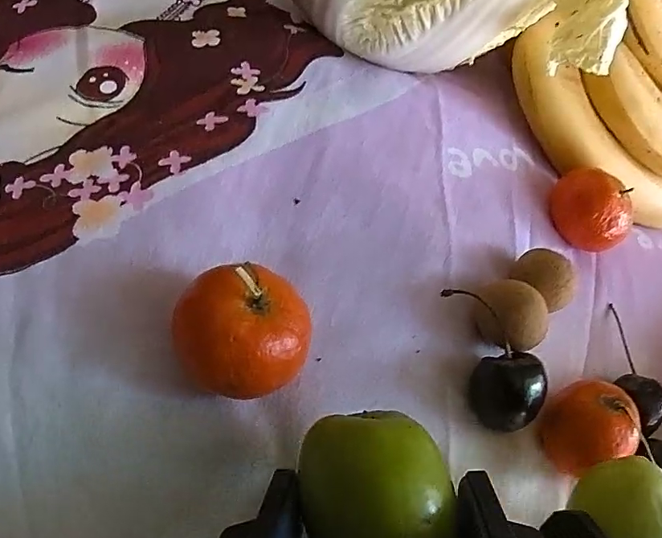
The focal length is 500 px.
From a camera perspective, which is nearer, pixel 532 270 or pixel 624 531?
pixel 624 531

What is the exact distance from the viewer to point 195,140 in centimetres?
17.0

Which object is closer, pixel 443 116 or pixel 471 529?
pixel 471 529

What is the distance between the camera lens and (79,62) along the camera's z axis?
0.171m

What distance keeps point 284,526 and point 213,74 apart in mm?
168

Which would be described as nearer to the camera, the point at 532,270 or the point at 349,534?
the point at 349,534

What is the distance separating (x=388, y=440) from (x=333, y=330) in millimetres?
56

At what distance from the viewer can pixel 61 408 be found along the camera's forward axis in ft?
0.383

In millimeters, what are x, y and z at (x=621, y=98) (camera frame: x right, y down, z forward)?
(133, -88, 196)

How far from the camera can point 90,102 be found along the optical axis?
0.542 ft

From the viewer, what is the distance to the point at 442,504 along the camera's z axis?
97mm

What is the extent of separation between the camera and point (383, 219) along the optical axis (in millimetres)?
177

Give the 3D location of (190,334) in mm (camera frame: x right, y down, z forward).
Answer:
(-35, 16, 119)

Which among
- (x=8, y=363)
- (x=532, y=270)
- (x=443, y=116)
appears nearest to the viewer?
(x=8, y=363)

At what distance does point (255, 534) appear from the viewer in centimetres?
8.7

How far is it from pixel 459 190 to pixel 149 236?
121 millimetres

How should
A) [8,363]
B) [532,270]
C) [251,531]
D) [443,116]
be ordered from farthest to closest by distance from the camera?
[443,116] > [532,270] > [8,363] > [251,531]

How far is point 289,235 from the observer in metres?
0.164

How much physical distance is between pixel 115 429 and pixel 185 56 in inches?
5.83

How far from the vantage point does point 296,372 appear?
0.130 metres

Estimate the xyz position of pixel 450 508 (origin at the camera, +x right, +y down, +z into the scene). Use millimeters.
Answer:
(26, 53, 98)

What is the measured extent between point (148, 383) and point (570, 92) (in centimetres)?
21.6
